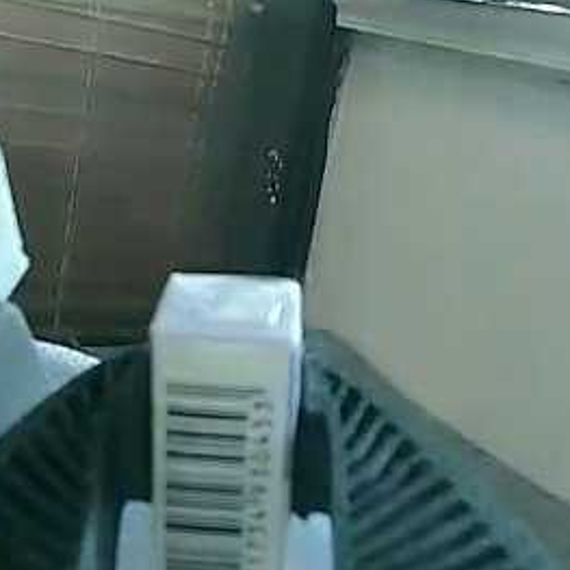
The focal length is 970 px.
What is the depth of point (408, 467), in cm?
10.4
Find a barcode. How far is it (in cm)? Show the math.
Location: (222, 495)
Opposite edges: (163, 490), (251, 497)
Apparent size = sqrt((251 - 163)^2 + (497 - 490)^2) = 88 px
Actual size ≈ 1.1 cm
Depth = focal length * actual size / apparent size = 970 * 1.1 / 88 = 12.1 cm
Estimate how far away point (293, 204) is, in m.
0.764
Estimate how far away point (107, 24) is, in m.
0.673
